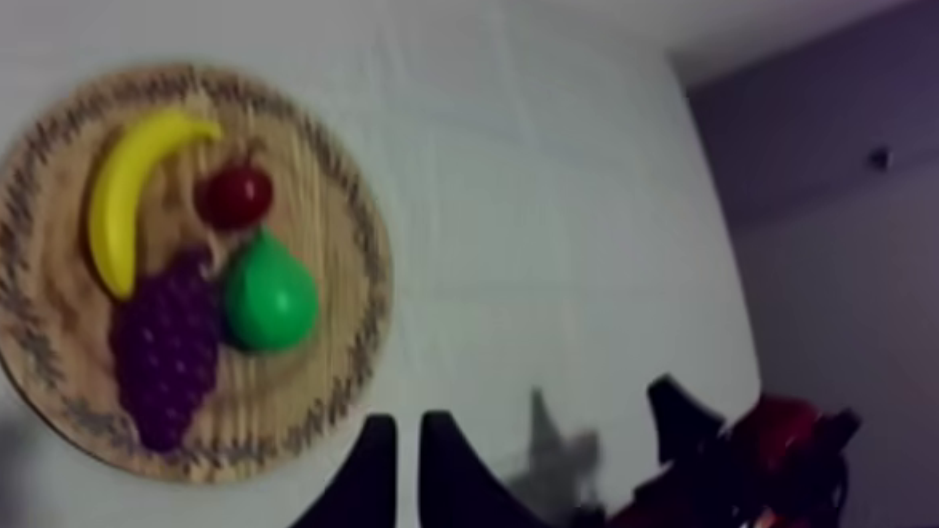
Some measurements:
**Question:** Which would use up less space in a suitcase: the wooden board seen at column 283, row 397 or the green pear?
**Answer:** The green pear

**Question:** Which vertical rule-of-thirds line is the small red fruit seen at column 235, row 196 farther from: right or left?
**Answer:** Right

**Question:** The green pear sits toward which compass direction, west or east, if this photo was taken with the camera level and looking north?
**Answer:** West

**Question:** Viewed upside down, would the banana look lower in the photo than the green pear?
**Answer:** Yes

**Question:** Is the wooden board seen at column 283, row 397 less or more of a hazard to an arm working on the right side of the view than to one on the left?
**Answer:** Less

**Question:** If a gripper carried one of them right in front of its camera, which would leave less of the scene visible, the green pear or the wooden board seen at column 283, row 397?
**Answer:** The wooden board

